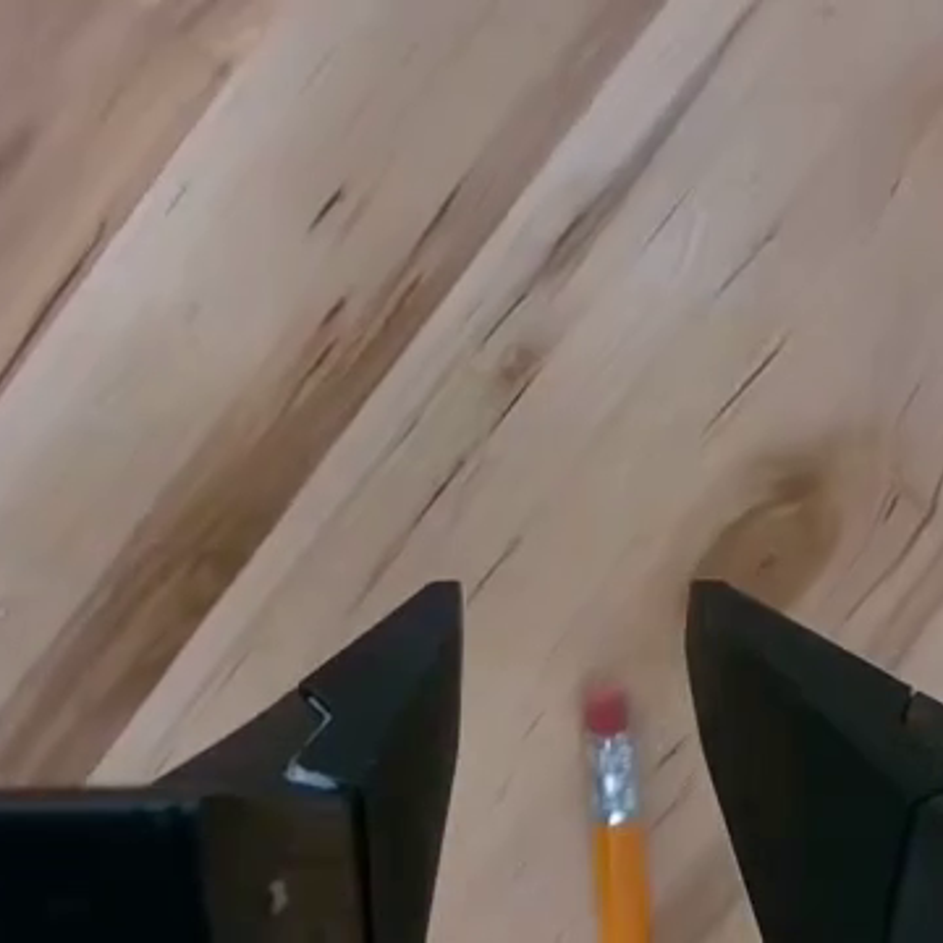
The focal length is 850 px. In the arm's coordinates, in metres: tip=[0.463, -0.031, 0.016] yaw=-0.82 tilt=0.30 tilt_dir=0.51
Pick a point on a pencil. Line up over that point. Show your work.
Pencil: at (614, 831)
Spot straight below the gripper: (565, 589)
Error right in the picture ≈ 0.008 m
Error up in the picture ≈ -0.040 m
Picture right, in the arm's axes = (cos(yaw), sin(yaw)) = (cos(-0.82), sin(-0.82)) = (0.682, -0.731)
Picture up, in the arm's axes = (-sin(yaw), cos(yaw)) = (0.731, 0.682)
Move = error right × picture right + error up × picture up = 0.008 × (0.682, -0.731) + (-0.040) × (0.731, 0.682) = (-0.024, -0.033) m
Goal = tip + move = (0.463, -0.031) + (-0.024, -0.033) = (0.439, -0.064) m
Distance to move = √((-0.024)² + (-0.033)²) = 0.041 m
Lined up before the move (within 0.02 m)? 0.041 ≥ 0.02, so no
